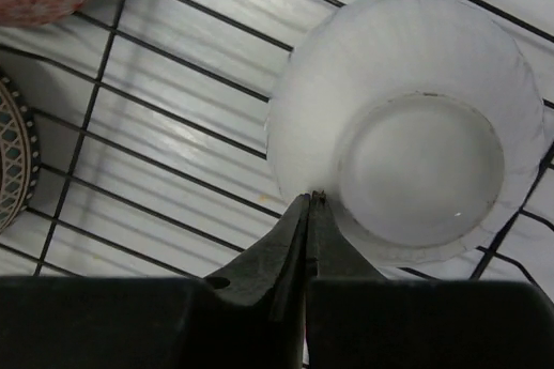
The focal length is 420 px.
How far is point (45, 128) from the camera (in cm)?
22.2
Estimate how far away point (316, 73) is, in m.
0.15
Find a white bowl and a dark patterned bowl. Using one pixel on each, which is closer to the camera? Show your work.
White bowl: pixel (406, 105), depth ≈ 13.0 cm
Dark patterned bowl: pixel (8, 140), depth ≈ 18.4 cm
Compare the depths: 13.0 < 18.4
Closer to the camera: white bowl
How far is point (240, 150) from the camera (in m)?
0.22
